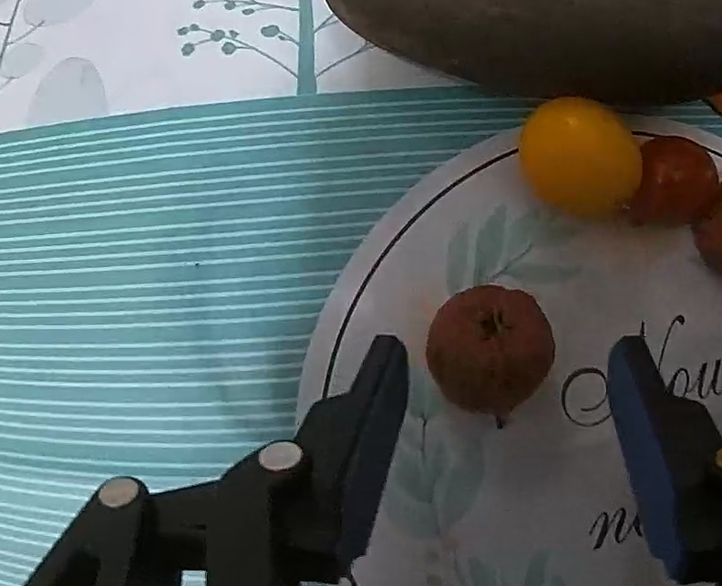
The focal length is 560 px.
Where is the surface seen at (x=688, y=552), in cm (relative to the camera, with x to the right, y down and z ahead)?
(4.1, 3.8, 6.1)

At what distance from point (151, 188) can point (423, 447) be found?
10.9 cm

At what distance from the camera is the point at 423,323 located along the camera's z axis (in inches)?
6.05

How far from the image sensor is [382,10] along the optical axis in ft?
0.48

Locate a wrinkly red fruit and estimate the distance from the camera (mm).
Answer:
(492,360), 127 mm

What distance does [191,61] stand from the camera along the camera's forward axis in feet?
0.56

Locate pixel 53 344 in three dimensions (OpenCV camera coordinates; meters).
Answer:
(-0.097, 0.019, 0.156)

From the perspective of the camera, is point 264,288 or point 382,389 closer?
point 382,389

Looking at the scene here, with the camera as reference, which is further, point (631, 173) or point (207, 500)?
point (631, 173)

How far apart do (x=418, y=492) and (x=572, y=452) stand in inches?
1.73

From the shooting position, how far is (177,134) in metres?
0.17

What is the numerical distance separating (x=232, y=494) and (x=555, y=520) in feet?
0.34

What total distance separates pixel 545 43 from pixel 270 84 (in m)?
0.09

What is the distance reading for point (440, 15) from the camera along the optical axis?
13.8 cm

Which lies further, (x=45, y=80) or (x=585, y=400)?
(x=45, y=80)

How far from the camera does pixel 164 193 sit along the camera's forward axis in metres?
0.16

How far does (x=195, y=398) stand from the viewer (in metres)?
0.15

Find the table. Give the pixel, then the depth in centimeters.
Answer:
[48,232], 16.2 centimeters

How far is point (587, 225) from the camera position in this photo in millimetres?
156
